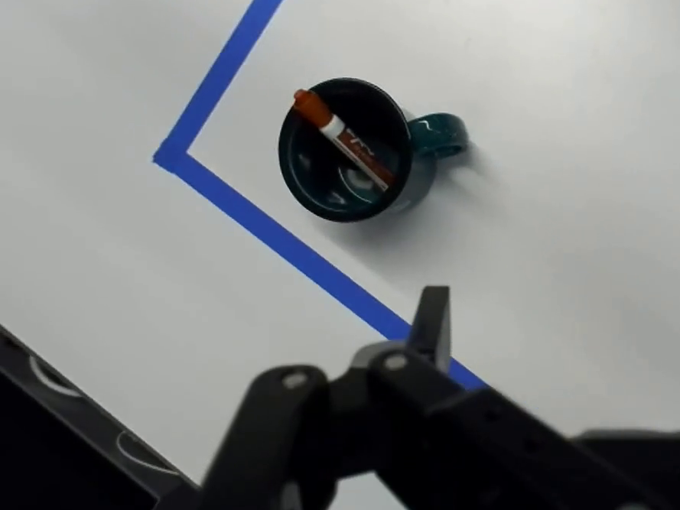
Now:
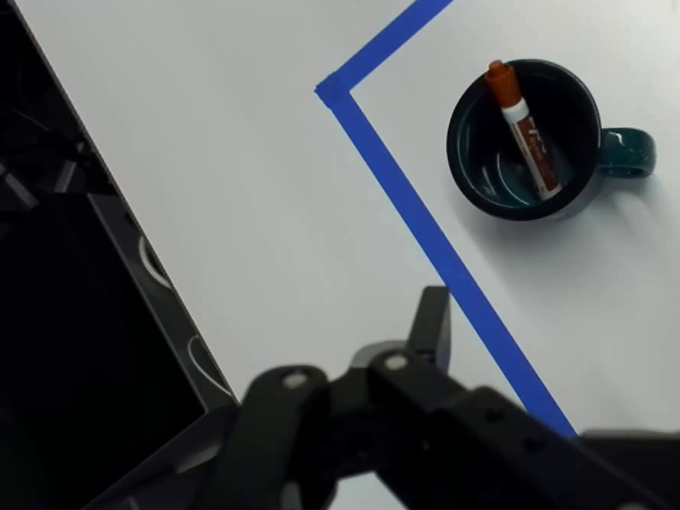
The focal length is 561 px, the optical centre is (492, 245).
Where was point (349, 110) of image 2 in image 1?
[191, 169]
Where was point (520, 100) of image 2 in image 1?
[333, 117]
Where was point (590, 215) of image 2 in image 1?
[435, 195]
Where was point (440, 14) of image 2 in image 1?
[248, 58]
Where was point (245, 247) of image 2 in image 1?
[136, 326]
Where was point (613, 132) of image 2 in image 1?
[421, 121]
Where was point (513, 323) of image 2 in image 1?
[403, 309]
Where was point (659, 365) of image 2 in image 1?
[533, 302]
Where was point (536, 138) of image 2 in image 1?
[360, 145]
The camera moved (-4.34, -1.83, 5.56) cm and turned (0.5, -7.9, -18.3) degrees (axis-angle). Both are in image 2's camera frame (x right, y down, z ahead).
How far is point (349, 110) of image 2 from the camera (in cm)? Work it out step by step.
Same point in image 1: (191, 169)
Lens distortion: small
Without the rotation = (191, 169) rotated by (-0.5, 7.9, 18.3) degrees = (319, 105)
Disparity in x = 319 - 349 = -30 px
Pixels from centre = 319 - 492 = -173 px
Depth = (focal length × move right - pixels from centre × move ahead) / disparity = (561 × (-4.34) - (-173) × 5.56) / (-30) = (-2434.74 - (-961.88)) / (-30) = -1472.86 / (-30) = 49.1 cm
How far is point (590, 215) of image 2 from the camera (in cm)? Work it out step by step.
Same point in image 1: (435, 195)
Lens distortion: small
Without the rotation = (435, 195) rotated by (-0.5, 7.9, 18.3) degrees = (529, 197)
Disparity in x = 529 - 590 = -61 px
Pixels from centre = 529 - 492 = 37 px
Depth = (focal length × move right - pixels from centre × move ahead) / disparity = (561 × (-4.34) - 37 × 5.56) / (-61) = (-2434.74 - 205.72) / (-61) = -2640.46 / (-61) = 43.3 cm
